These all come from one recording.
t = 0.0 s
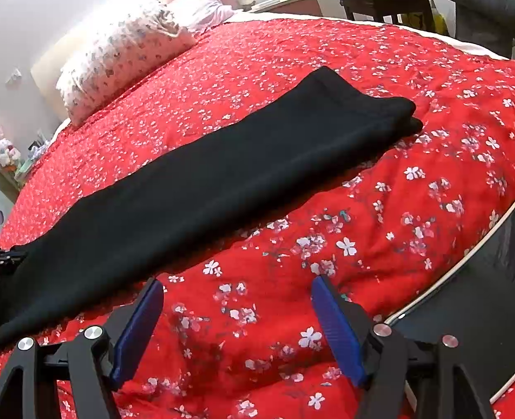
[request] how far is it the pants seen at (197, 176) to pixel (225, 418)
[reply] 18.9 centimetres
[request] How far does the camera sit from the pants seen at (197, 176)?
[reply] 22.4 centimetres
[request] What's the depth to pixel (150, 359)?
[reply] 12.5 centimetres
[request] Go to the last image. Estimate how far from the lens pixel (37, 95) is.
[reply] 125.9 centimetres
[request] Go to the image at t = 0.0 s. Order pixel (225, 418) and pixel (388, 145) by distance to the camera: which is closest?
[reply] pixel (225, 418)
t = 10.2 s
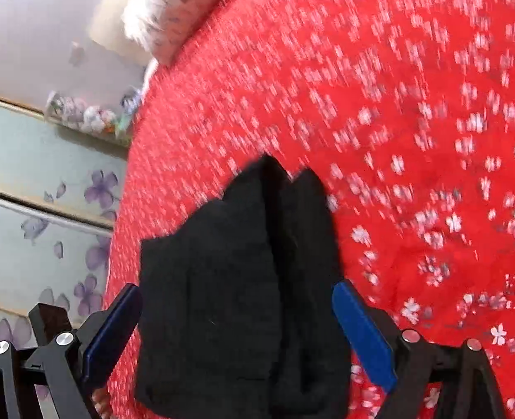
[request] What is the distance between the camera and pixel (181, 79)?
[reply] 68.1 centimetres
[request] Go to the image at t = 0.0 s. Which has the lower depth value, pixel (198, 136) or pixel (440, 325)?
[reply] pixel (440, 325)
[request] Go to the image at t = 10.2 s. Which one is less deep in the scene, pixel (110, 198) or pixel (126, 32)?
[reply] pixel (126, 32)
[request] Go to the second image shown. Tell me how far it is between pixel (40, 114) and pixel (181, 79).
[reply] 198.3 centimetres
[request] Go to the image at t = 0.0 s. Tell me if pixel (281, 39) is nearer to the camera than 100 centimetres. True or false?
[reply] true
